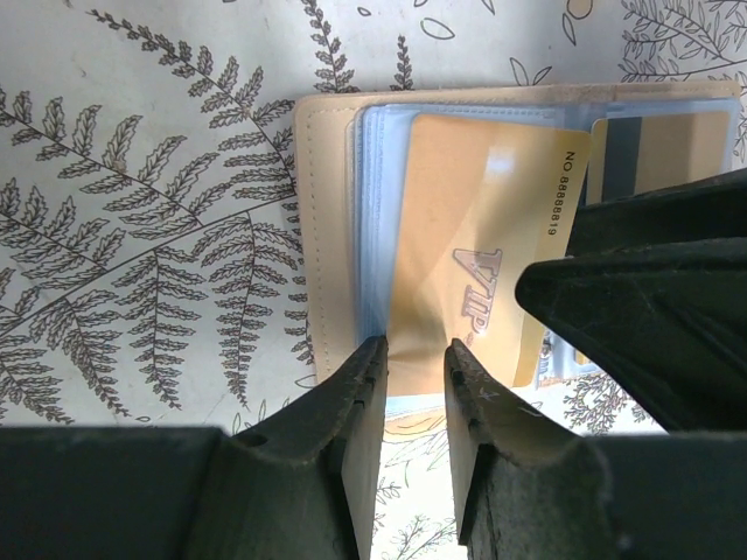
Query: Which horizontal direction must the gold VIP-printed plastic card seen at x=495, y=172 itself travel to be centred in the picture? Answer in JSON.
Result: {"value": "left"}
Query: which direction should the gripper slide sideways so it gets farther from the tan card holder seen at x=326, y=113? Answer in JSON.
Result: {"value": "right"}
